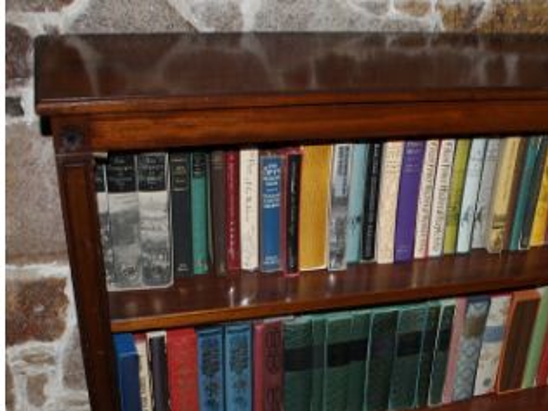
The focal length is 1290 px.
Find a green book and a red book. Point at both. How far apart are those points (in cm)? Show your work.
Green book: pixel (200, 212), depth ~ 213.7 cm
Red book: pixel (184, 389), depth ~ 229.0 cm
Offset in the image plane ~ 30.4 cm
Depth offset = 229.0 - 213.7 = 15.3 cm
Total distance = sqrt(offset in the image plane**2 + depth offset**2) = sqrt(30.4**2 + 15.3**2) = 34.0 cm
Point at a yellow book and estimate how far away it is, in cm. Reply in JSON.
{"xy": [314, 207], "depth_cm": 218.1}
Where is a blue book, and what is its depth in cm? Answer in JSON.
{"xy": [130, 410], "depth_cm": 221.5}
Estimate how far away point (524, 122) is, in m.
2.12
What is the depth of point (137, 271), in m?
2.15
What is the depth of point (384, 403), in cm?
247.4
